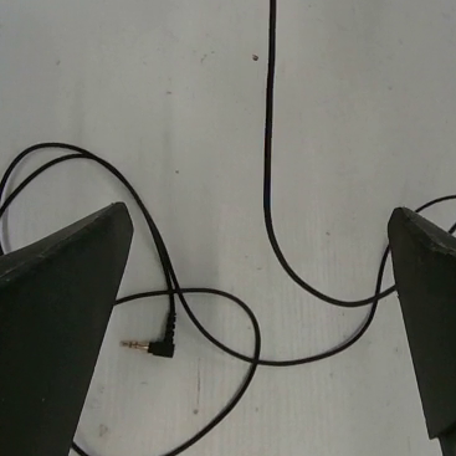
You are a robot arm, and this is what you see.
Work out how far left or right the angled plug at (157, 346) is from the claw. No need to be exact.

Left by 6cm

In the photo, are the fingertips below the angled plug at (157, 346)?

No

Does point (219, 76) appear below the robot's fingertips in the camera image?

No

